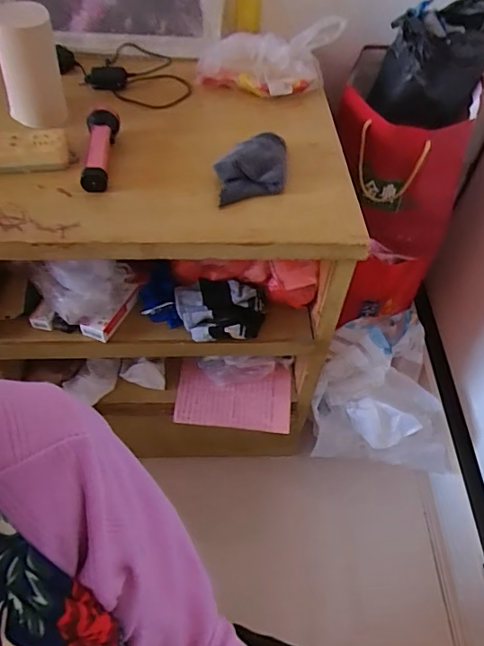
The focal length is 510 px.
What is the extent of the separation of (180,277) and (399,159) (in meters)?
0.38

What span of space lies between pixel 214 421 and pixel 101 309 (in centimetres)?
29.6

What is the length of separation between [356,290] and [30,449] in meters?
0.91

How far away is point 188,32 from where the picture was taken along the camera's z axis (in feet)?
2.64

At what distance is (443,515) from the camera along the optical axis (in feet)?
3.23

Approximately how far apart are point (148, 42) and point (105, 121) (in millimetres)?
236

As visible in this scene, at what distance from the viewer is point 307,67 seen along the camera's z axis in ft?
2.52

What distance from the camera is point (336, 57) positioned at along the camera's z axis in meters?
0.94

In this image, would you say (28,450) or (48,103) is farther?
(48,103)

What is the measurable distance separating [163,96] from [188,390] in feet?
1.60

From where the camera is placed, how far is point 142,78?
2.583 feet

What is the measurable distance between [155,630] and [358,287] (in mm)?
839

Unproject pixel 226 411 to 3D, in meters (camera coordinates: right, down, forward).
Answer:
(-0.028, 0.159, 0.916)

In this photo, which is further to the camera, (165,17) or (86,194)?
(165,17)

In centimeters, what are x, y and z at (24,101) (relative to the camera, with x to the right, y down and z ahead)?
(-29.9, -30.5, 70.4)

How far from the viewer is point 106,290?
74.1 cm

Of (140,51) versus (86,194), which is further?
(140,51)

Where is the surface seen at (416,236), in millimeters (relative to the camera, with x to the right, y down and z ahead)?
(312, -155, 917)

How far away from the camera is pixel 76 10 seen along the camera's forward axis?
0.80 m

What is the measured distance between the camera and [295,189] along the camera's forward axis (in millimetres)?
648

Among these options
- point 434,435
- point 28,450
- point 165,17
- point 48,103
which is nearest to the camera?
point 28,450

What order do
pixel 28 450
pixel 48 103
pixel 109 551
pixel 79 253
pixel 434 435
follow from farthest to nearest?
pixel 434 435
pixel 48 103
pixel 79 253
pixel 109 551
pixel 28 450

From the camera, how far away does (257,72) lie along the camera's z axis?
29.90 inches
